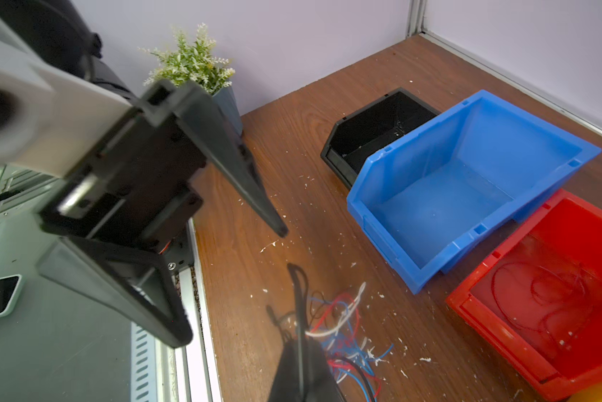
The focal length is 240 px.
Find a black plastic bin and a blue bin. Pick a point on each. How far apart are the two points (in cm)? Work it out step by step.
Black plastic bin: at (365, 131), depth: about 47.8 cm
Blue bin: at (478, 167), depth: about 39.2 cm
Gap in the image plane: about 17.6 cm
Depth gap = 47.8 - 39.2 = 8.6 cm
Distance = sqrt(gap in the image plane^2 + depth gap^2) = sqrt(17.6^2 + 8.6^2) = 19.6 cm
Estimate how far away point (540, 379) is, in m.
0.24
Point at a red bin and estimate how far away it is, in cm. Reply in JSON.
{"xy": [540, 299], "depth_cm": 30.7}
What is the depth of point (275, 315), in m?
0.36
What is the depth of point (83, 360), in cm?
38.4
